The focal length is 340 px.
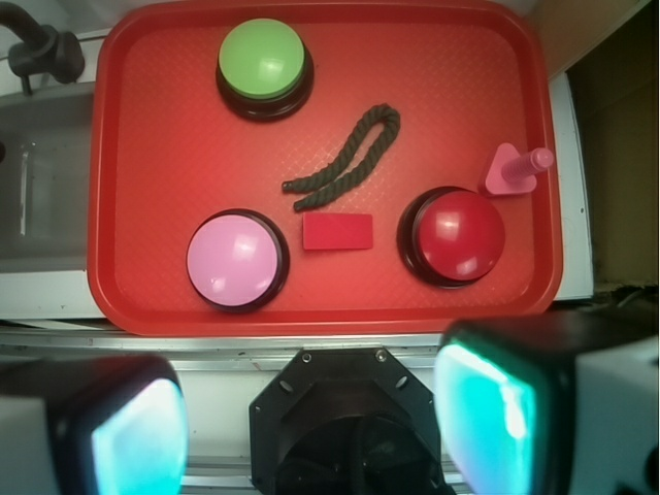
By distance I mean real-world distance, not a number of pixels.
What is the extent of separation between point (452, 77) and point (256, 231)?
0.229 m

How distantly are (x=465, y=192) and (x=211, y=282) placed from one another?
0.703 ft

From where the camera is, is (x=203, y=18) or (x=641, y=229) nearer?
(x=641, y=229)

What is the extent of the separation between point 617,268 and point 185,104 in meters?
0.418

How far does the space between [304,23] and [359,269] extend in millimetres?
235

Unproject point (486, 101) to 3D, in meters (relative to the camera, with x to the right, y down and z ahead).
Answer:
(0.159, -0.139, 0.304)

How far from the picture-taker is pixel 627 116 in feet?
0.885

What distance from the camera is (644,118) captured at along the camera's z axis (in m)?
0.254

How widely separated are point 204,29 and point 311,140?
0.152 m

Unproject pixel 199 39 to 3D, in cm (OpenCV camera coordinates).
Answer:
(-10.7, -20.0, 30.8)

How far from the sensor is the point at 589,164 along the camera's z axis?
302 mm

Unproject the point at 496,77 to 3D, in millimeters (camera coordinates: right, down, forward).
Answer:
(172, -164, 306)

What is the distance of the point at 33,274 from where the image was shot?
0.971 ft

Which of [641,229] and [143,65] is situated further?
[143,65]

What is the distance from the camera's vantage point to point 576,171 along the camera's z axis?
0.302m

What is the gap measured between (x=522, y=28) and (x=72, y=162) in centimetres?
44.0

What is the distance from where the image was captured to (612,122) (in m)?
0.288

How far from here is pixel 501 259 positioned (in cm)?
29.5

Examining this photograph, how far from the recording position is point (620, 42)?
0.860 feet

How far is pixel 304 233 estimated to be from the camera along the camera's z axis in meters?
0.276
